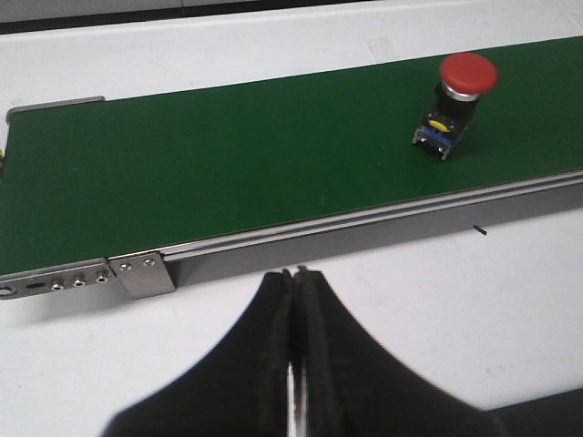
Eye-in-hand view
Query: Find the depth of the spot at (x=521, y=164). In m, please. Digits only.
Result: 0.356
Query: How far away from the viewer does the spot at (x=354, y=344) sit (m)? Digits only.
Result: 0.079
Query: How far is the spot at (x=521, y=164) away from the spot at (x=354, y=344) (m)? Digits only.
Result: 0.329
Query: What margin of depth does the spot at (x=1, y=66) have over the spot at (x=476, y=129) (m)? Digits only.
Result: 0.120
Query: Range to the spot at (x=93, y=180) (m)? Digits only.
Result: 0.333
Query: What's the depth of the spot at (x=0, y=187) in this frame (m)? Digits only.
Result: 0.330
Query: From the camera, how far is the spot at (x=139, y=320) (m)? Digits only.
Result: 0.347
